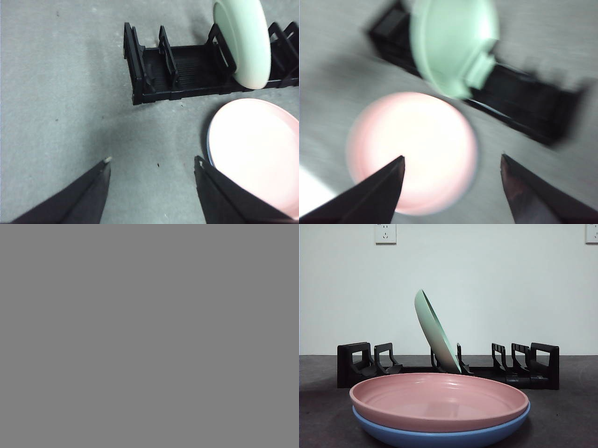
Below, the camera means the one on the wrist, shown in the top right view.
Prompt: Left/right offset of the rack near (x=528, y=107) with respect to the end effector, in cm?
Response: 13.9 centimetres right.

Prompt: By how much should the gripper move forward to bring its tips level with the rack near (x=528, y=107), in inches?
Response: 10.3 inches.

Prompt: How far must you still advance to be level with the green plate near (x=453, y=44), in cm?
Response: 28.5 centimetres.

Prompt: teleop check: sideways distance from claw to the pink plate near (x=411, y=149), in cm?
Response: 7.4 centimetres left.

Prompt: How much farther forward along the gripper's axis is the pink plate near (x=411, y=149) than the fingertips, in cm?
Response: 23.0 centimetres.

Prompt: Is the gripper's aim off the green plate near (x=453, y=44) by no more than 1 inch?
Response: No.

